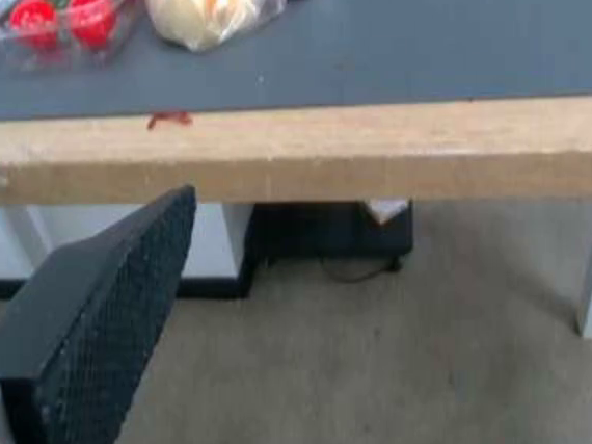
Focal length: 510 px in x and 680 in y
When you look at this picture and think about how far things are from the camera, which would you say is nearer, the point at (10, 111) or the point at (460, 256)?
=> the point at (10, 111)
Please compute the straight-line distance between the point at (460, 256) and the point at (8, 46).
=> 105cm
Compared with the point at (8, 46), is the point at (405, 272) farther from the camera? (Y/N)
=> Y
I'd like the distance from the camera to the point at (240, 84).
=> 30cm
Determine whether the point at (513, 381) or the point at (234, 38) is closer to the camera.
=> the point at (234, 38)
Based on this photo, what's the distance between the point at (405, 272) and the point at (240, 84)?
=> 96cm
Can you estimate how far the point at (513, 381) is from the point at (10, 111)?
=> 93cm
